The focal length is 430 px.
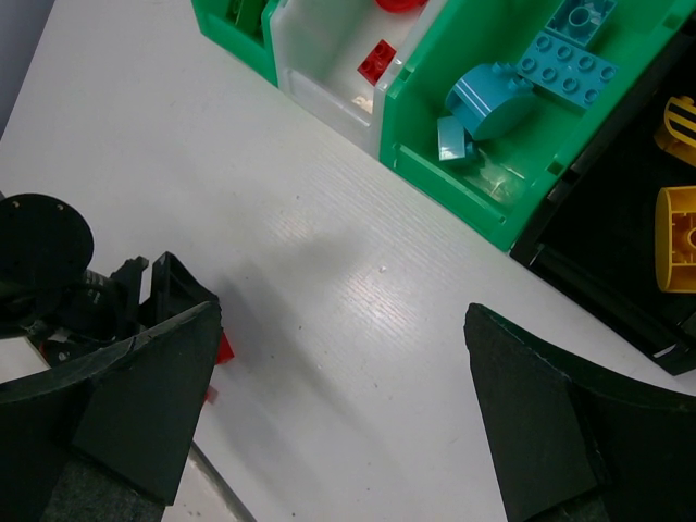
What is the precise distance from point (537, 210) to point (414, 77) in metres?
0.115

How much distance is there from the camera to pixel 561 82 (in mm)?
285

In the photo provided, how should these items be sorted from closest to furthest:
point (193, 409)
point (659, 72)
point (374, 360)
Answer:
1. point (193, 409)
2. point (659, 72)
3. point (374, 360)

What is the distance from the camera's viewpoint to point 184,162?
1.531ft

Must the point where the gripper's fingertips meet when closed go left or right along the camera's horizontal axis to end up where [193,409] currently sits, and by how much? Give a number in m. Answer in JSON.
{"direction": "left", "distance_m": 0.043}

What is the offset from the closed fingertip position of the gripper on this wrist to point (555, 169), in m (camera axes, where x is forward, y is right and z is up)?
(0.087, 0.116, 0.068)

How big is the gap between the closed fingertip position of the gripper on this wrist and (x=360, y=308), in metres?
0.224

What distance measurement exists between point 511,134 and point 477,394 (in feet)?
0.798

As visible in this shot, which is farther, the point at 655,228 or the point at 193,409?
the point at 655,228

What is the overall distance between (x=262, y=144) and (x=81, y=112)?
30.4 centimetres

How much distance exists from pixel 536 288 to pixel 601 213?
68 mm

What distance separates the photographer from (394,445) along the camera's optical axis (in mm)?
356

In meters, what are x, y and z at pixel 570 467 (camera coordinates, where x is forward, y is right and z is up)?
(0.075, 0.038, -0.037)

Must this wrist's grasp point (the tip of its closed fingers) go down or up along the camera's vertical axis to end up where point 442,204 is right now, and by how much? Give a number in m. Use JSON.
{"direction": "up", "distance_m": 0.057}

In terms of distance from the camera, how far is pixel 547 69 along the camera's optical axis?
0.289 m

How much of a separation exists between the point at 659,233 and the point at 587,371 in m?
0.229

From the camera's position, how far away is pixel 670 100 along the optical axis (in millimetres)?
249

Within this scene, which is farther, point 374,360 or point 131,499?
point 374,360

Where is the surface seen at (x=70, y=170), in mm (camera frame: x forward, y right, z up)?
(557, -378, 117)

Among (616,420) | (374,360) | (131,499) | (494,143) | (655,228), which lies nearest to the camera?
(616,420)

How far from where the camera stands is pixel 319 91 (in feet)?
1.123

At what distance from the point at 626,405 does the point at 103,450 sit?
92 mm

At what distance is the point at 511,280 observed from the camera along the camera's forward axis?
1.048 ft

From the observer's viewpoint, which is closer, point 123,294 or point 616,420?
point 616,420

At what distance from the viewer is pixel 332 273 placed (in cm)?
38.5

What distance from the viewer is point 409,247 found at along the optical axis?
0.355m

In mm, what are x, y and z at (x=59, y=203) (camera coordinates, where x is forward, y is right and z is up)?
(251, -176, 33)
